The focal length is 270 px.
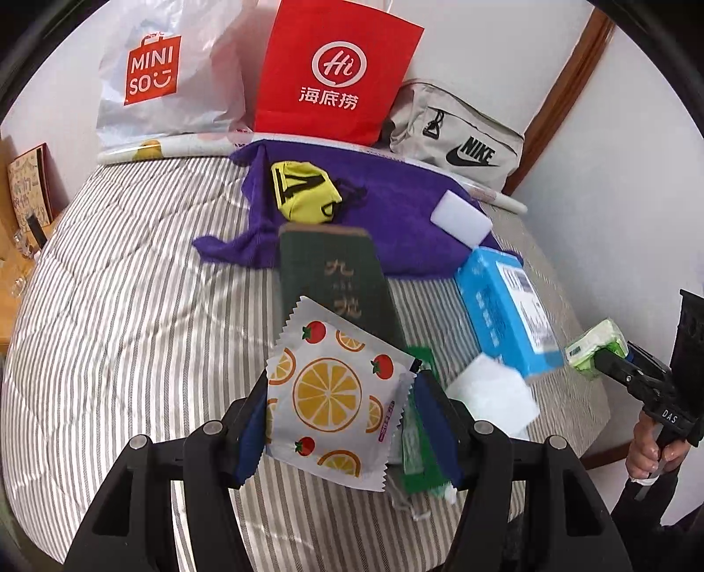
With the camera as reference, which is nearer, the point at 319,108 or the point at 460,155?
the point at 319,108

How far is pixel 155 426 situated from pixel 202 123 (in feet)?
1.251

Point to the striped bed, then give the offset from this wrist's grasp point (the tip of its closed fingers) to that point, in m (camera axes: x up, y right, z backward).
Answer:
[131,334], offset (0.011, -0.179, -0.040)

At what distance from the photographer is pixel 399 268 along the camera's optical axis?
27.4 centimetres

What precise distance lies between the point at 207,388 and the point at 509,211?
695mm

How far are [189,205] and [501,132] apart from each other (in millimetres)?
615

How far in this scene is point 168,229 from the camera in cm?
23.5

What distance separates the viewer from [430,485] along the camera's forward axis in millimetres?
150

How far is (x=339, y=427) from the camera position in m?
0.097

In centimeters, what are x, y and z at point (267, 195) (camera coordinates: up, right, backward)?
(11.8, -8.6, -26.3)

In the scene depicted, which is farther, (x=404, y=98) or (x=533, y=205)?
(x=533, y=205)

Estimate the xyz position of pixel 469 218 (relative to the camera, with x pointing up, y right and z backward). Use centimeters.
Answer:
(12.2, 17.0, -33.7)

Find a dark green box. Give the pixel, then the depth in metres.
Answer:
[334, 281], 0.180 metres

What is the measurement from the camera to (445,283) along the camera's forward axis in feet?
1.038

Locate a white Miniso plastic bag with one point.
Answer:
(154, 74)

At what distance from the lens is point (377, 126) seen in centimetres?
40.9

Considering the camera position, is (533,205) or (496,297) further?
(533,205)

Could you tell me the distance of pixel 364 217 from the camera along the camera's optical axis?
1.067ft

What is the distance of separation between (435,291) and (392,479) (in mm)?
208

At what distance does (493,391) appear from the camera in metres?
0.211

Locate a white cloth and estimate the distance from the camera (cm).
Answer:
(491,396), 20.9 cm

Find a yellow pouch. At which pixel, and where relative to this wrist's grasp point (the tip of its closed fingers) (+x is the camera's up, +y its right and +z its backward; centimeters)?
(304, 196), offset (14.9, -4.5, -13.2)
